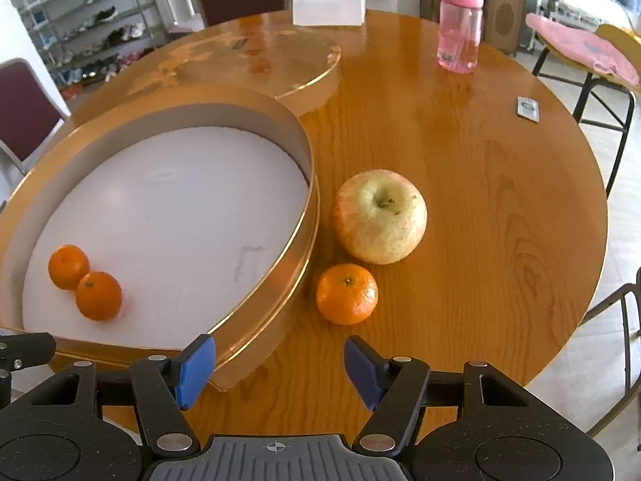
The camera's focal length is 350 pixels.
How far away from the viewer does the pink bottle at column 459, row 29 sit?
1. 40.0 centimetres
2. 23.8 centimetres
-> 1
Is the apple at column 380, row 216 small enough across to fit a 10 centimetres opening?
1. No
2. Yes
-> 2
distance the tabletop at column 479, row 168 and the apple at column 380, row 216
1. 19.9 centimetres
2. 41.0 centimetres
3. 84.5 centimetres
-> 1
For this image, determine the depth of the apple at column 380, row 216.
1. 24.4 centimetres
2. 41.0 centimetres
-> 1
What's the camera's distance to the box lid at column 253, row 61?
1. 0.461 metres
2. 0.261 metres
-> 1
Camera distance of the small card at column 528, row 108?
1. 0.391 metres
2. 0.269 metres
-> 1
